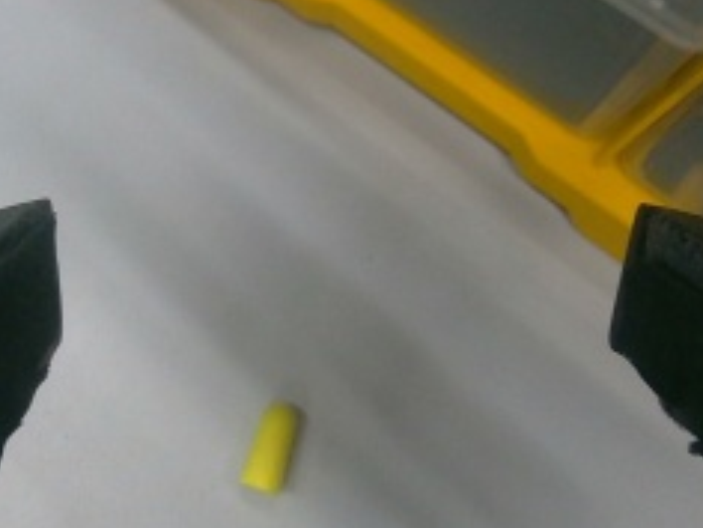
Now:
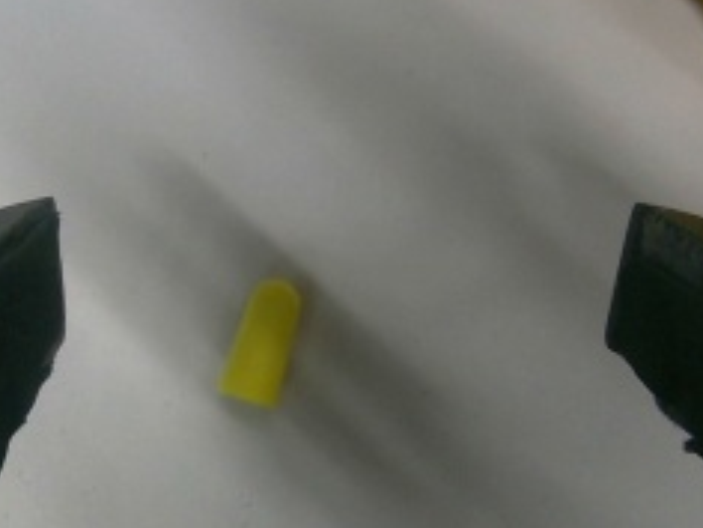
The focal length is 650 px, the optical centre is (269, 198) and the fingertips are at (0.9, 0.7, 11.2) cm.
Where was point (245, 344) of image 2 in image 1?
[257, 446]
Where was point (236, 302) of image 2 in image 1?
[251, 413]
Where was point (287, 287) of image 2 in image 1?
[285, 406]
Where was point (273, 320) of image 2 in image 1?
[275, 428]
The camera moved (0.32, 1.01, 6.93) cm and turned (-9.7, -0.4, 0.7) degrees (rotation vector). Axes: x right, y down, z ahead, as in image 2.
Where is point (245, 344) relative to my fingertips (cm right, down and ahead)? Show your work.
Same point in image 1: (257, 446)
Lens distortion: small
With the camera's turn undone = (257, 446) rotated by (9.7, 0.4, -0.7) degrees = (264, 327)
Disparity in x = 264 - 245 = 19 px
Pixels from centre = 264 - 269 = -5 px
Depth = (focal length × move right - pixels from centre × move ahead) / disparity = (650 × 0.32 - (-5) × 6.93) / 19 = (208 - (-34.65)) / 19 = 242.65 / 19 = 12.8 cm
Right of the camera = (x - centre x) × depth / focal length = (245 - 269) × 12.8 / 650 = -0.5 cm
Down from the camera = (y - centre y) × depth / focal length = (344 - 198) × 12.8 / 650 = 2.9 cm
From the fingertips = (right, down, depth) - fingertips = (-0.5, 2.9, 12.8) - (0.9, 0.7, 11.2) = (-1.4, 2.2, 1.6) cm
If I closed now, would that point be between the fingertips? no
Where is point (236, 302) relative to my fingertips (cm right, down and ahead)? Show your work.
Same point in image 1: (251, 413)
Lens distortion: small
With the camera's turn undone = (251, 413) rotated by (9.7, 0.4, -0.7) degrees = (258, 296)
Disparity in x = 258 - 236 = 22 px
Pixels from centre = 258 - 269 = -11 px
Depth = (focal length × move right - pixels from centre × move ahead) / disparity = (650 × 0.32 - (-11) × 6.93) / 22 = (208 - (-76.23)) / 22 = 284.23 / 22 = 12.9 cm
Right of the camera = (x - centre x) × depth / focal length = (236 - 269) × 12.9 / 650 = -0.7 cm
Down from the camera = (y - centre y) × depth / focal length = (302 - 198) × 12.9 / 650 = 2.1 cm
From the fingertips = (right, down, depth) - fingertips = (-0.7, 2.1, 12.9) - (0.9, 0.7, 11.2) = (-1.6, 1.4, 1.7) cm
If I closed now, would that point be between the fingertips? no
